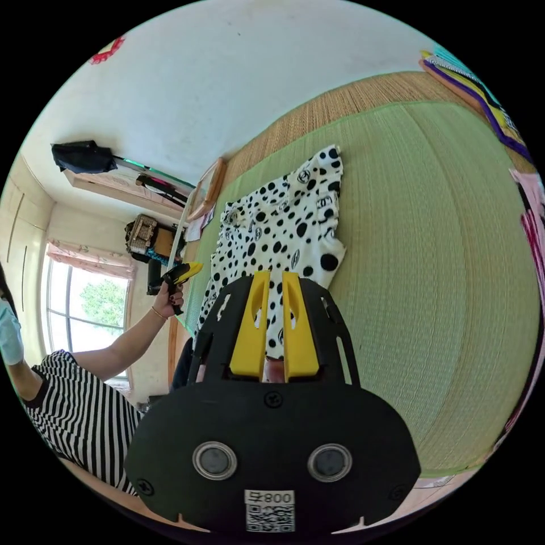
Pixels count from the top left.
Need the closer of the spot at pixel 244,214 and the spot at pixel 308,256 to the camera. spot at pixel 308,256
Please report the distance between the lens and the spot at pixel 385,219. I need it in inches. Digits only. 7.4
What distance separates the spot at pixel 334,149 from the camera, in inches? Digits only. 9.6
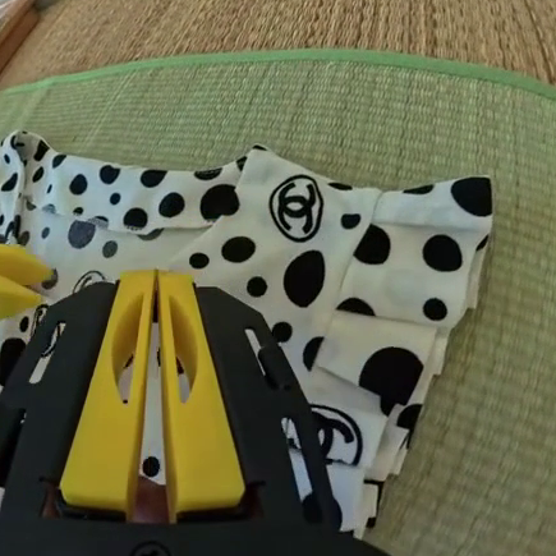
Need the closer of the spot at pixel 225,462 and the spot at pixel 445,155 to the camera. spot at pixel 225,462
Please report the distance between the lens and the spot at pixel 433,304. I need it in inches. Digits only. 5.8
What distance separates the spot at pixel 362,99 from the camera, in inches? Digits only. 8.3
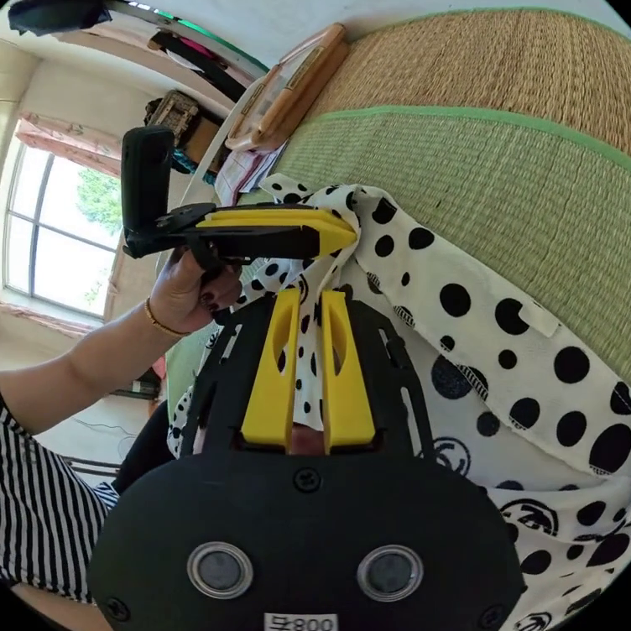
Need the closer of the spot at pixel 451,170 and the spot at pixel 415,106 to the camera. spot at pixel 451,170
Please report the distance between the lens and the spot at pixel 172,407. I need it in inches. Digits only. 18.0
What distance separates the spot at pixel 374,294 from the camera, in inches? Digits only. 6.4
